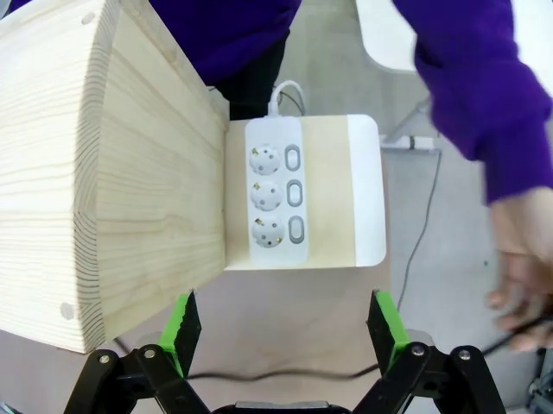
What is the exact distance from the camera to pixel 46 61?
11.6cm

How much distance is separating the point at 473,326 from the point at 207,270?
4.873 feet

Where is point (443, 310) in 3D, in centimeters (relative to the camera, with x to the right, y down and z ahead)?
(78.4, 45.3, 127.9)

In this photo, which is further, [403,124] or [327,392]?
[403,124]

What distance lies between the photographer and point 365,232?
0.39 m

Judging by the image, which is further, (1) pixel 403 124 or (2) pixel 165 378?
(1) pixel 403 124

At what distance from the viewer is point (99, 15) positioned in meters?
0.12

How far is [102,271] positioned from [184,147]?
0.15 meters

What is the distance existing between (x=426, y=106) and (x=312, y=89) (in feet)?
2.19

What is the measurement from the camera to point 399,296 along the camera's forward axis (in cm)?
130.7

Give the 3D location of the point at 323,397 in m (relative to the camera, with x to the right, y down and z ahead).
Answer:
(0.074, 0.287, 0.431)

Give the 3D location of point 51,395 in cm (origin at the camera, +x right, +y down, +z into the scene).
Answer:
(-48.6, 39.1, 46.4)

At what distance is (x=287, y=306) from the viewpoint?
0.44 meters

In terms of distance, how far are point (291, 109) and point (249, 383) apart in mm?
1178

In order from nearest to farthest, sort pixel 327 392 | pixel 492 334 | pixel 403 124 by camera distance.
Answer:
pixel 327 392 → pixel 403 124 → pixel 492 334

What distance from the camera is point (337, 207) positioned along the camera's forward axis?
391mm

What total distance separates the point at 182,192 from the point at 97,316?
0.14 m

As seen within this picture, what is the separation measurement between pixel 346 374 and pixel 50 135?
0.47m

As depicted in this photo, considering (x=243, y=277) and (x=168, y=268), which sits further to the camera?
(x=243, y=277)

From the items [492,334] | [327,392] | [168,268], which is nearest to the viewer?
[168,268]

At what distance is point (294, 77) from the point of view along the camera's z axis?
1.39 meters

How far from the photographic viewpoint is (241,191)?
402mm

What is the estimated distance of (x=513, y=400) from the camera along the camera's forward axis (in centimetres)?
119.7
